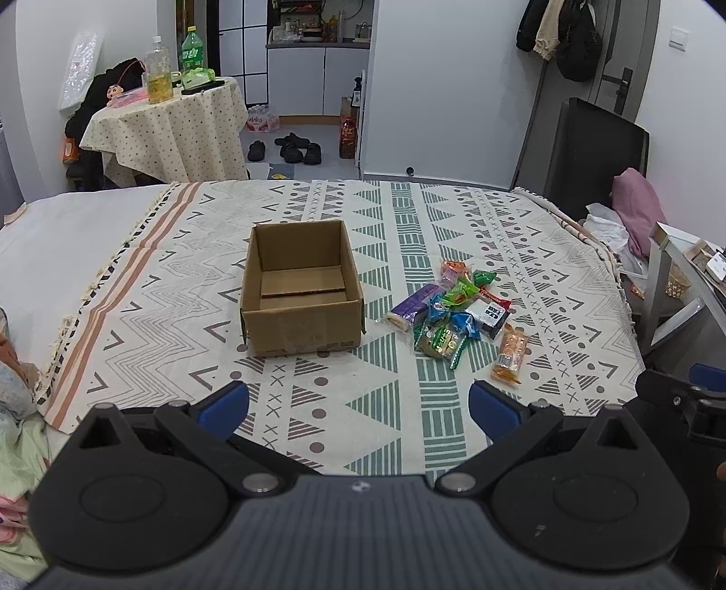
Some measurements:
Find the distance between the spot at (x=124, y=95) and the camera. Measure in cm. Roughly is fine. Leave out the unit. 81
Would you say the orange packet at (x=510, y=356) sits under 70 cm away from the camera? Yes
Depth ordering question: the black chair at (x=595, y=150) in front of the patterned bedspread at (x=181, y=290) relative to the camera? No
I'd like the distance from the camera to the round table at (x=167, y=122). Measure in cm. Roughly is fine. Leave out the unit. 76
